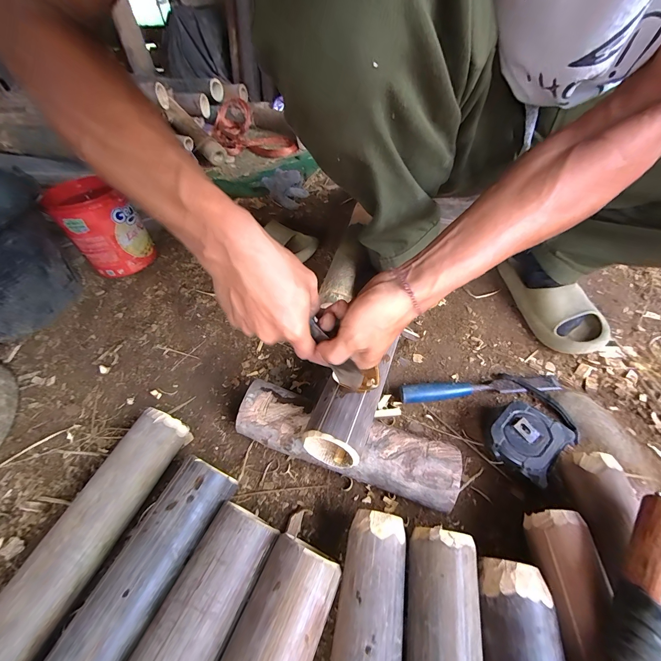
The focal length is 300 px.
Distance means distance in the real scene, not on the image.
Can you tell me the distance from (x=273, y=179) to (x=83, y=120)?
65.3 centimetres

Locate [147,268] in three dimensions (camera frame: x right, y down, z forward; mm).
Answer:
(-401, -136, 653)

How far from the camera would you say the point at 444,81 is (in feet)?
0.60

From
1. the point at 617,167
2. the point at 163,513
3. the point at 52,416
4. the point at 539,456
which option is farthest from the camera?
the point at 52,416

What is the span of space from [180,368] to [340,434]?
12.73 inches

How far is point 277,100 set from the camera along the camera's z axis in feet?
3.89

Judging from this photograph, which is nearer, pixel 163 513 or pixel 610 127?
pixel 610 127

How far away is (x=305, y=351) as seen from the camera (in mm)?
284

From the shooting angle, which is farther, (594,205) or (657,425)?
(657,425)

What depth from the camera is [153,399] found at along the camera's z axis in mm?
452

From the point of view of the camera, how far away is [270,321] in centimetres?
24.7

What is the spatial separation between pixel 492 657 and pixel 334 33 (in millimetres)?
440

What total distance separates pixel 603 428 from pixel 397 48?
471mm

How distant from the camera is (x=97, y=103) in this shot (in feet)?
0.70

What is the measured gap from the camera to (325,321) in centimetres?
28.2

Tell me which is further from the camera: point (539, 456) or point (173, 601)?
point (539, 456)

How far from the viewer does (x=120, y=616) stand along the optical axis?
255 mm

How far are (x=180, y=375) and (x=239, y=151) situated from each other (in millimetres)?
890

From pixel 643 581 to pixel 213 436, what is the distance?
1.466 ft

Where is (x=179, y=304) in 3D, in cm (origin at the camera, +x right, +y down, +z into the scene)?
(-29.6, -5.2, 58.4)

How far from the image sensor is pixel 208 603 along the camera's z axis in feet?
0.84

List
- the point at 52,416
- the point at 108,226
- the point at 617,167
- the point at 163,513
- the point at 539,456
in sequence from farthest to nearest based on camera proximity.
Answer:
1. the point at 108,226
2. the point at 52,416
3. the point at 539,456
4. the point at 163,513
5. the point at 617,167

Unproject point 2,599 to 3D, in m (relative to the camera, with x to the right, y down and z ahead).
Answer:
(-0.294, 0.242, 0.268)
